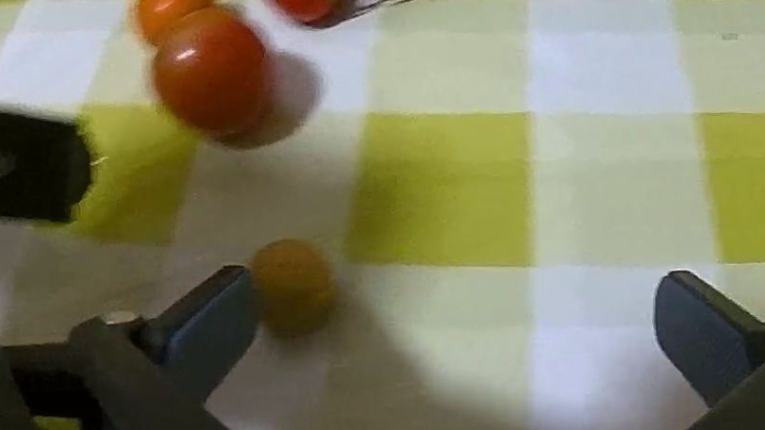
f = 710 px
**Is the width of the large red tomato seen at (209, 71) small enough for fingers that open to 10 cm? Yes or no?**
yes

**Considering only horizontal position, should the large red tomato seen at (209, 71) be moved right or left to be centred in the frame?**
right

